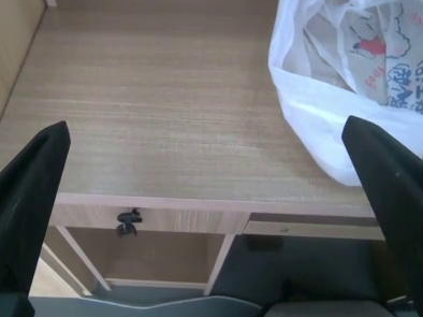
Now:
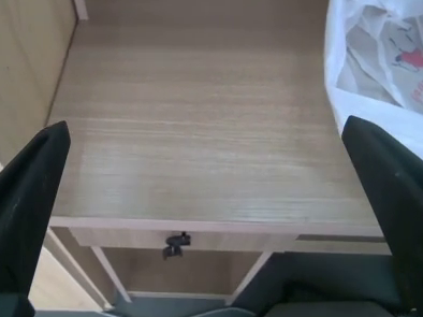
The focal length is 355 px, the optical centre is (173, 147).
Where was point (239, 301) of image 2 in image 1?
[219, 289]
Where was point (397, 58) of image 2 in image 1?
[355, 45]
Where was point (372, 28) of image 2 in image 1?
[333, 16]
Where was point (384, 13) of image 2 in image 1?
[347, 2]
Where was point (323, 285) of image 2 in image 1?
[302, 276]
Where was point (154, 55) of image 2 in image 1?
[117, 40]
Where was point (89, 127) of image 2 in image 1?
[48, 108]
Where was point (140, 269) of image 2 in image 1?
[116, 256]
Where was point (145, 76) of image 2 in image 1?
[107, 61]
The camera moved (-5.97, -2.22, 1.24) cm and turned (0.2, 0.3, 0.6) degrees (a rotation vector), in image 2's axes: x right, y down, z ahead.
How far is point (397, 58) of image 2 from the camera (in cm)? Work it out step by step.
In image 1: (355, 45)
Lens distortion: small
With the camera's turn undone = (355, 45) rotated by (-0.2, -0.3, -0.6) degrees = (351, 45)
Shift in x = 351 - 397 = -46 px
Pixels from centre = 351 - 173 = 178 px
Depth = (focal length * move right - pixels from centre * move ahead) / shift = (355 * (-5.97) - 178 * 1.24) / (-46) = (-2119.35 - 220.72) / (-46) = -2340.07 / (-46) = 50.9 cm
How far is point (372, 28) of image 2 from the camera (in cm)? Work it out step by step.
In image 1: (333, 16)
Lens distortion: small
With the camera's turn undone = (333, 16) rotated by (-0.2, -0.3, -0.6) degrees = (329, 16)
Shift in x = 329 - 372 = -43 px
Pixels from centre = 329 - 173 = 156 px
Depth = (focal length * move right - pixels from centre * move ahead) / shift = (355 * (-5.97) - 156 * 1.24) / (-43) = (-2119.35 - 193.44) / (-43) = -2312.79 / (-43) = 53.8 cm
